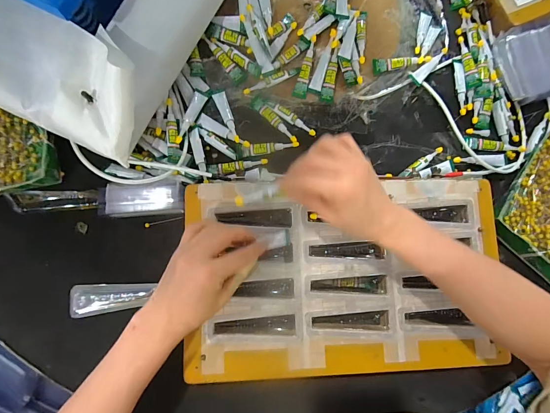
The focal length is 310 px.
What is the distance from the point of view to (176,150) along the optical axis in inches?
16.31

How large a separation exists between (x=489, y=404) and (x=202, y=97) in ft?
2.401

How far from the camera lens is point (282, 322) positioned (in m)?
0.363

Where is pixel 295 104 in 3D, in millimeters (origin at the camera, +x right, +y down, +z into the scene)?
(30, -143, 447)

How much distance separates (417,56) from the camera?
1.482ft

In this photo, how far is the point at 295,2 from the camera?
1.518 feet

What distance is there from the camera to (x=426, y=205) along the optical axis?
1.281 ft

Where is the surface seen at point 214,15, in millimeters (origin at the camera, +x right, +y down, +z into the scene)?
(-81, -259, 435)

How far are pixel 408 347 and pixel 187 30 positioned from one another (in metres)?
0.474

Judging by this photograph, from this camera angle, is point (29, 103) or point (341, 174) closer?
point (341, 174)

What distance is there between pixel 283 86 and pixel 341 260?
25.5cm

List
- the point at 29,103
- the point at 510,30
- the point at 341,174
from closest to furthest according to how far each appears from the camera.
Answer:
the point at 341,174, the point at 29,103, the point at 510,30

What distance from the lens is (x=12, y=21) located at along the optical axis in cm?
36.2

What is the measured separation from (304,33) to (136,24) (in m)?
0.216

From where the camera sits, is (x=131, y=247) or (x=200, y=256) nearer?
(x=200, y=256)

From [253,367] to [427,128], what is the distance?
39.4 centimetres

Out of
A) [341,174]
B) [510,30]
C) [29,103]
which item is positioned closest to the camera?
[341,174]

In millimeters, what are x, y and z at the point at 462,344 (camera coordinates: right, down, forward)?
(226, 167, 365)

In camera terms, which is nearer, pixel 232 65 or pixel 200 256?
pixel 200 256

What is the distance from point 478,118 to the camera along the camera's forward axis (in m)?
0.448

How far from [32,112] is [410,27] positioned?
0.512 m

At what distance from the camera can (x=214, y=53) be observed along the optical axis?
444 mm

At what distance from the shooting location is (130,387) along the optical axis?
11.16 inches
